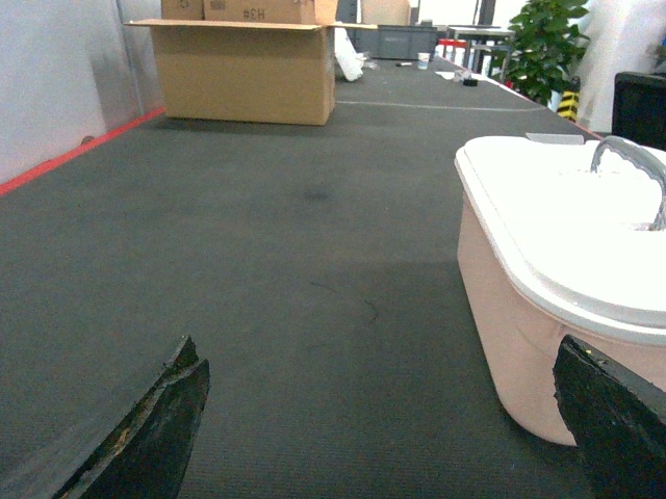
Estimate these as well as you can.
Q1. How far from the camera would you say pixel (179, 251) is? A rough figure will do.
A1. 56 centimeters

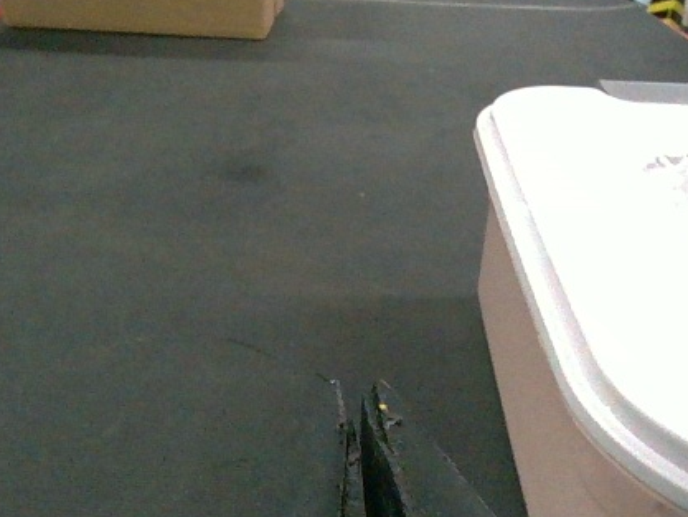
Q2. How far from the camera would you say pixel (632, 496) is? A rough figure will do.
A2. 23 centimeters

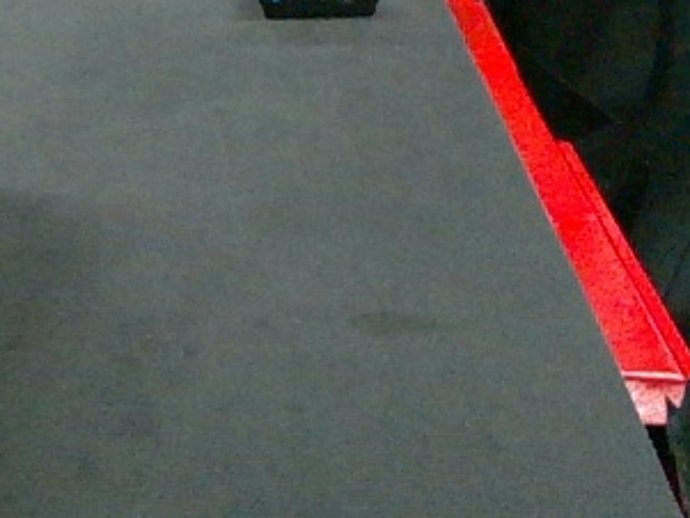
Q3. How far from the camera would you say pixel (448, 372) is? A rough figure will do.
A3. 43 centimeters

